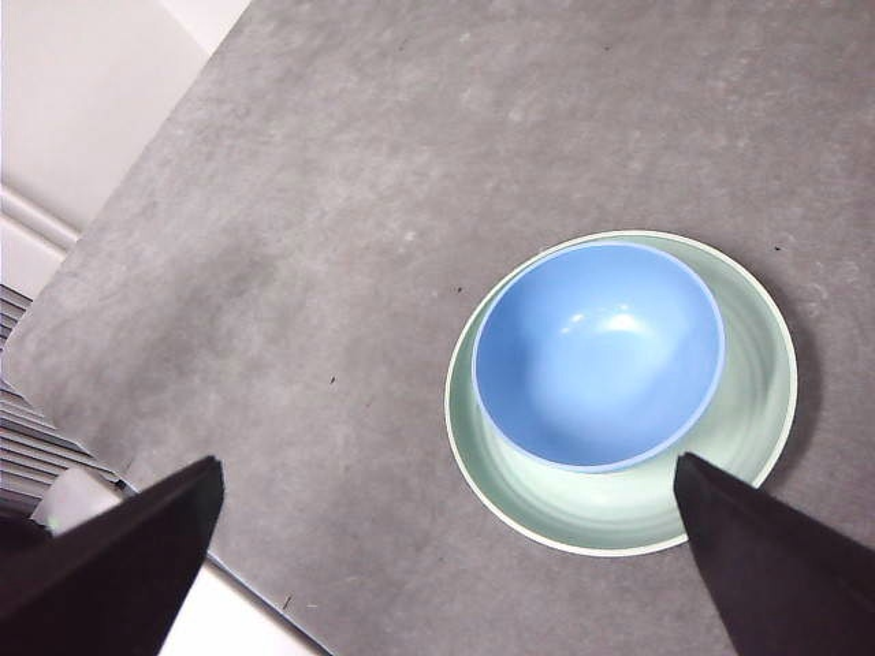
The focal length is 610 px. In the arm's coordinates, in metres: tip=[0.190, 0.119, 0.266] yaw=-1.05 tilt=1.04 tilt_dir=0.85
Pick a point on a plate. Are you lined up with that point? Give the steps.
Plate: at (759, 412)
Where the gripper would land, going straight down: (683, 633)
Gap right in the image ≈ 0.061 m
Gap up in the image ≈ 0.104 m
Image right, in the arm's axes = (cos(yaw), sin(yaw)) = (cos(-1.05), sin(-1.05)) = (0.498, -0.867)
Image up, in the arm's axes = (-sin(yaw), cos(yaw)) = (0.867, 0.498)
Move = gap right × image right + gap up × image up = 0.061 × (0.498, -0.867) + 0.104 × (0.867, 0.498) = (0.121, -0.001) m
Target = tip + move = (0.190, 0.119) + (0.121, -0.001) = (0.311, 0.118) m
Length of the move = √(0.121² + (-0.001)²) = 0.121 m
Lined up (within 0.02 m)? 0.121 ≥ 0.02, so no
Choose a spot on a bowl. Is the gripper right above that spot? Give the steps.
Bowl: at (598, 353)
Where the gripper would land, going straight down: (683, 633)
Gap right in the image ≈ -0.018 m
Gap up in the image ≈ 0.158 m
Image right, in the arm's axes = (cos(yaw), sin(yaw)) = (cos(-1.05), sin(-1.05)) = (0.498, -0.867)
Image up, in the arm's axes = (-sin(yaw), cos(yaw)) = (0.867, 0.498)
Move = gap right × image right + gap up × image up = -0.018 × (0.498, -0.867) + 0.158 × (0.867, 0.498) = (0.128, 0.094) m
Target = tip + move = (0.190, 0.119) + (0.128, 0.094) = (0.318, 0.213) m
Length of the move = √(0.128² + 0.094²) = 0.159 m
Lined up (within 0.02 m)? 0.159 ≥ 0.02, so no
